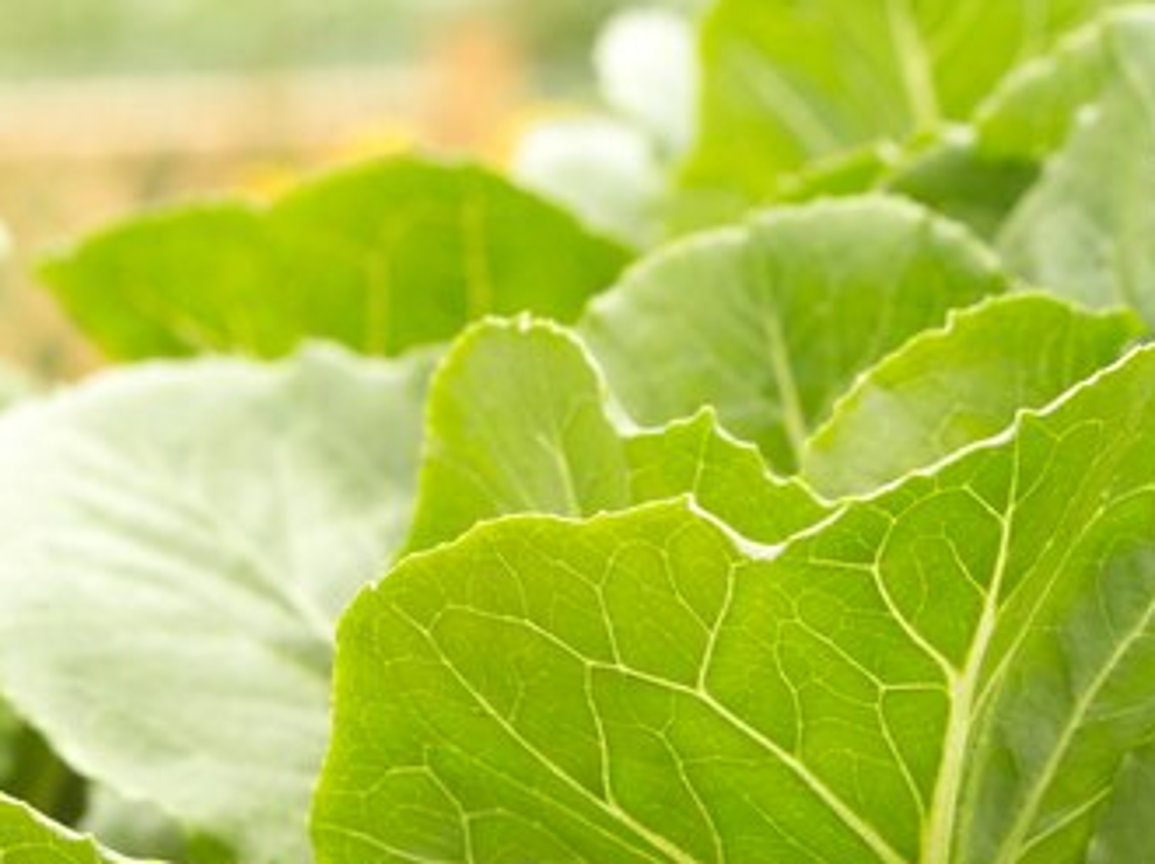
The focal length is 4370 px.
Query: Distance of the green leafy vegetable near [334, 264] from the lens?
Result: 926 mm.
